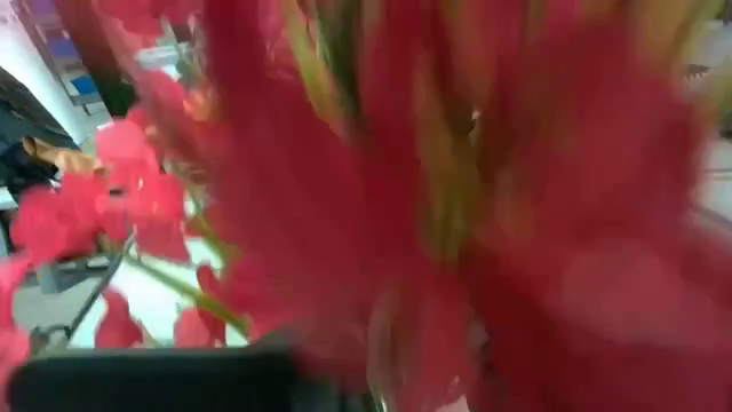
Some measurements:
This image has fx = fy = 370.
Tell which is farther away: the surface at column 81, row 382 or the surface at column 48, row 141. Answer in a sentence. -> Looking at the surface at column 81, row 382 and the surface at column 48, row 141, the one further back is the surface at column 48, row 141.
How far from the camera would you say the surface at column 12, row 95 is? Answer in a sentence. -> The distance between the lens and the surface at column 12, row 95 is 1.29 m.
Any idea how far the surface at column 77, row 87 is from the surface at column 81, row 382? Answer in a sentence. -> As the crow flies, the surface at column 77, row 87 to the surface at column 81, row 382 is 5.88 m.
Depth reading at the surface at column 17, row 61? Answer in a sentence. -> In camera coordinates, the surface at column 17, row 61 has a depth of 3.31 m.
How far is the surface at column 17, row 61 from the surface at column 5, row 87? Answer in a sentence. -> Taking depth into account, the surface at column 17, row 61 and the surface at column 5, row 87 are 2.93 m apart.
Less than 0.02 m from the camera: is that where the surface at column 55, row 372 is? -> no
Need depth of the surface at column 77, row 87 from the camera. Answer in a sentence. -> The surface at column 77, row 87 has a depth from the camera of 4.47 m.
